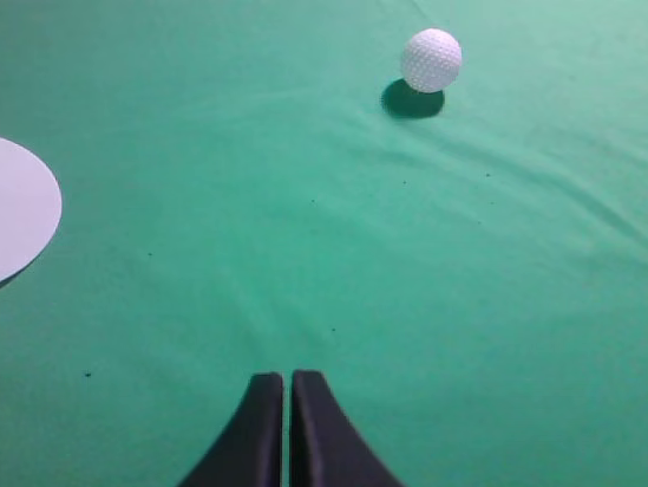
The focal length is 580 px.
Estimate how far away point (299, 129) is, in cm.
37.6
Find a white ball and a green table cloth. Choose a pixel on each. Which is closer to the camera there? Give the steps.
White ball: at (433, 58), depth ≈ 37.6 cm
Green table cloth: at (268, 218), depth ≈ 33.1 cm
Comparison: 33.1 < 37.6
Answer: green table cloth
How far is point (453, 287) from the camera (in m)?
0.309
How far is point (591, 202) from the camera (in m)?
0.350
